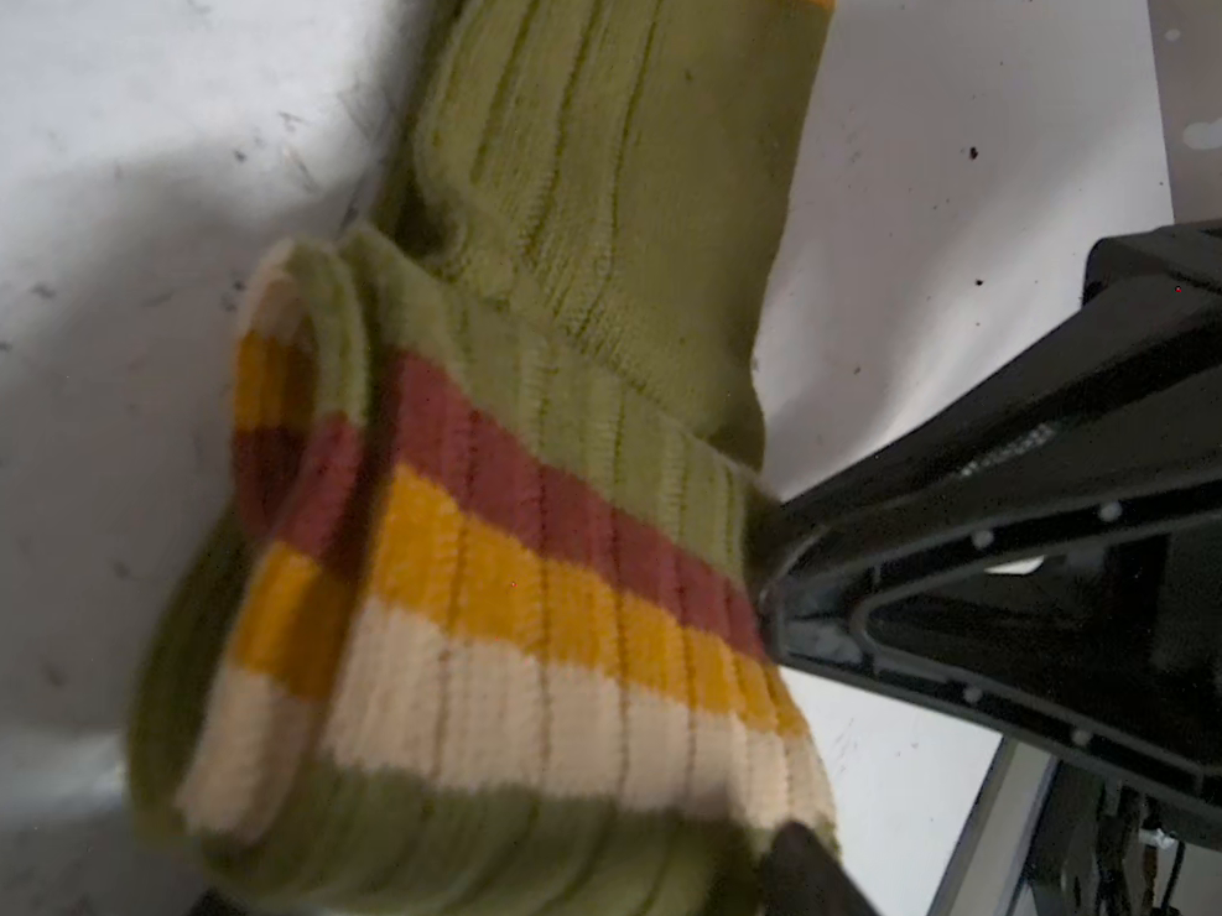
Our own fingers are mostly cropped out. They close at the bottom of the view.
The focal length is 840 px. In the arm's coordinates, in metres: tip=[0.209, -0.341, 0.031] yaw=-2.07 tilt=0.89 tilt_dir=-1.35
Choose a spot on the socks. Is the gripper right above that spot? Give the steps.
Socks: pixel (573, 155)
Spot straight below the gripper: (516, 871)
Offset right in the picture ≈ 0.017 m
Offset up in the picture ≈ 0.083 m
Picture right, in the arm's axes = (cos(yaw), sin(yaw)) = (cos(-2.07), sin(-2.07)) = (-0.479, -0.878)
Picture up, in the arm's axes = (-sin(yaw), cos(yaw)) = (0.878, -0.479)
Move = offset right × picture right + offset up × picture up = 0.017 × (-0.479, -0.878) + 0.083 × (0.878, -0.479) = (0.065, -0.055) m
New position = tip + move = (0.209, -0.341) + (0.065, -0.055) = (0.274, -0.396) m
Distance to move = √(0.065² + (-0.055)²) = 0.085 m
Lined up (within 0.02 m)? 0.085 ≥ 0.02, so no
